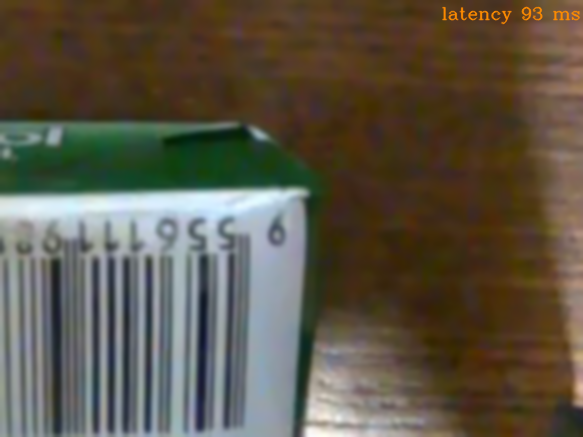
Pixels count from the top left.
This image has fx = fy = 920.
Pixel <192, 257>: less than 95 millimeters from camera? yep
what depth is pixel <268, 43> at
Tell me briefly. Around 91 millimeters.
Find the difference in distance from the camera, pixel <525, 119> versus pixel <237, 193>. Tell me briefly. 33 millimeters.
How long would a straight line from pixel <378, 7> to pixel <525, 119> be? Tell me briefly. Just about 19 millimeters.
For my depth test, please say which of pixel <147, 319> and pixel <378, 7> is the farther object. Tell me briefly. pixel <378, 7>
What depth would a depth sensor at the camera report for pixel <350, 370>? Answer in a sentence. Its depth is about 105 millimeters.
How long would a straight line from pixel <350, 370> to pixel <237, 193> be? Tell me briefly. Roughly 42 millimeters.
